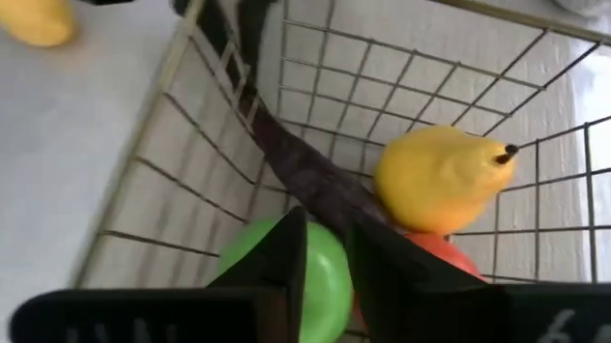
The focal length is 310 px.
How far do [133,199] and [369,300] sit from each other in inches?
8.25

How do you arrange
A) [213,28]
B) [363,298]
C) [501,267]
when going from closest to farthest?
[363,298], [213,28], [501,267]

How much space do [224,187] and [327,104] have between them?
10.8cm

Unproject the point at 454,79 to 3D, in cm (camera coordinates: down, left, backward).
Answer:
(-8.2, -13.3, -27.8)

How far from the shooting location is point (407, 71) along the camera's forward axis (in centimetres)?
27.7

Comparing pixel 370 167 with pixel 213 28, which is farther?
pixel 370 167

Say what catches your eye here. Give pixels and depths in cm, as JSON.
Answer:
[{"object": "green fruit", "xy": [324, 279], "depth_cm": 15.2}]

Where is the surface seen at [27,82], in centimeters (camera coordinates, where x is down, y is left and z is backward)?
(-7.3, 22.9, -25.3)

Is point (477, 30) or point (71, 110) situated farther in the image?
point (477, 30)

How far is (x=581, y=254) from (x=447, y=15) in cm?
23.3

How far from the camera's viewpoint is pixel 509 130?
26.7 centimetres

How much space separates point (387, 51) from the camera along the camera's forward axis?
0.925ft

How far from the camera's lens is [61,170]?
0.235m

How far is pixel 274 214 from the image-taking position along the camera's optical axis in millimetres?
236

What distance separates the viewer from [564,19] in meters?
0.303

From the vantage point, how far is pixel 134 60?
26.4cm

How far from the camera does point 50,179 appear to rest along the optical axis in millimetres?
233

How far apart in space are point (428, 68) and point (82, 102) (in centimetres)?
29.5
